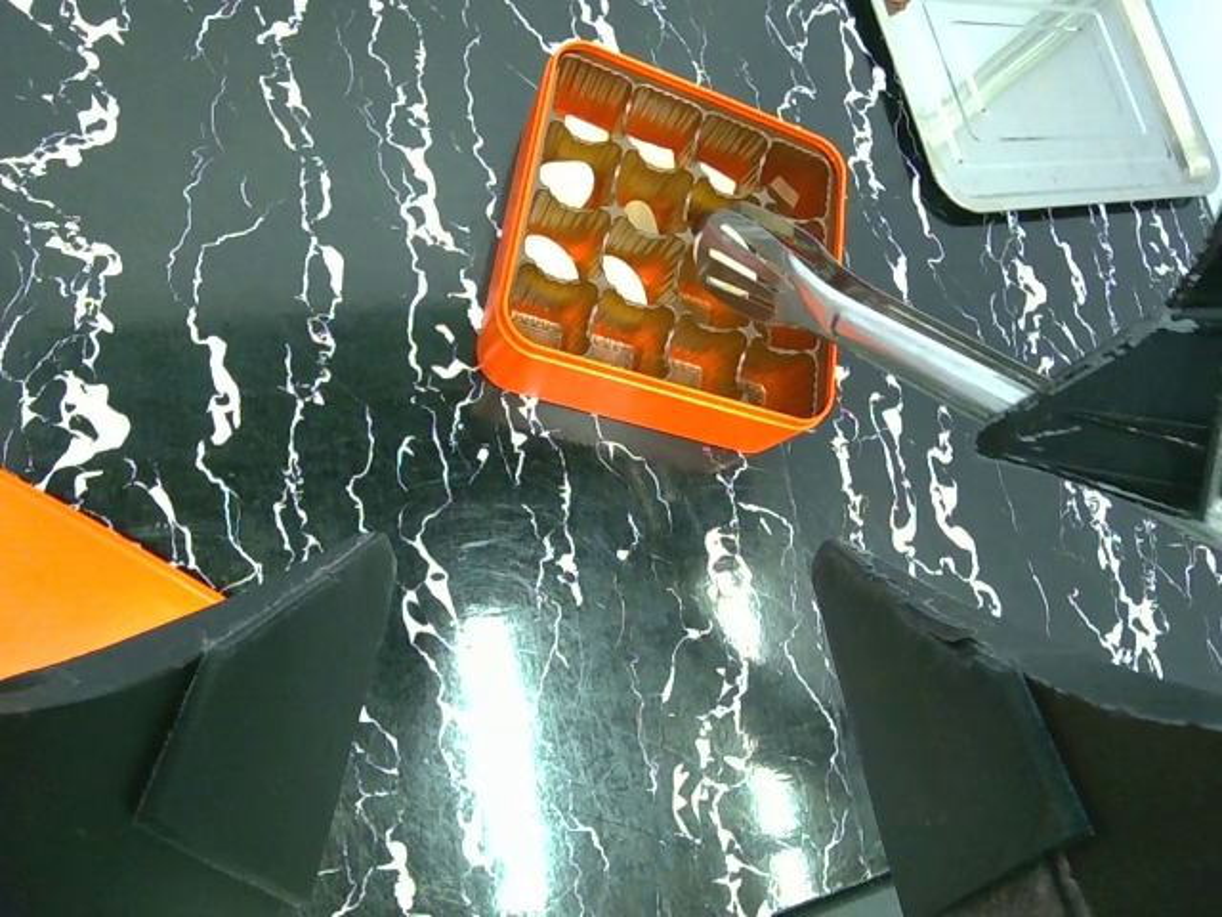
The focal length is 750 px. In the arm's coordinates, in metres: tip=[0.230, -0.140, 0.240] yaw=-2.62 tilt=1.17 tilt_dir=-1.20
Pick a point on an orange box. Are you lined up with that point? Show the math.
Orange box: pixel (634, 151)
Spot straight below the gripper: (442, 625)
Error right in the picture ~ 0.077 m
Error up in the picture ~ 0.253 m
Picture right, in the arm's axes = (cos(yaw), sin(yaw)) = (cos(-2.62), sin(-2.62)) = (-0.867, -0.498)
Picture up, in the arm's axes = (-sin(yaw), cos(yaw)) = (0.498, -0.867)
Move = error right * picture right + error up * picture up = 0.077 * (-0.867, -0.498) + 0.253 * (0.498, -0.867) = (0.059, -0.258) m
Target = tip + move = (0.230, -0.140) + (0.059, -0.258) = (0.289, -0.398) m
Distance to move = sqrt(0.059**2 + (-0.258)**2) = 0.265 m
Lined up (within 0.02 m)? 0.265 >= 0.02, so no
